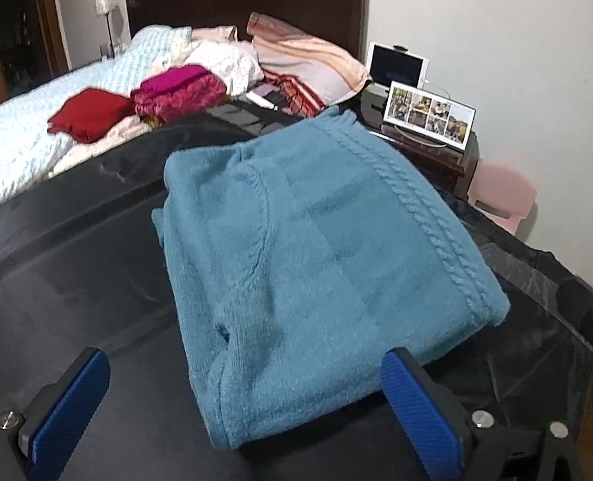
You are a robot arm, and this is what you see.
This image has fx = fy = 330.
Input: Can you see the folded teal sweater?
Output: yes
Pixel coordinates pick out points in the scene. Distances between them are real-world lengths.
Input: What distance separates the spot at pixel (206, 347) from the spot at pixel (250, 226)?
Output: 10.2 cm
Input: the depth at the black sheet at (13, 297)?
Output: 22.5 cm
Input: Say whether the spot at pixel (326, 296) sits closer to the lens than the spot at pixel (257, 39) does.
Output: yes
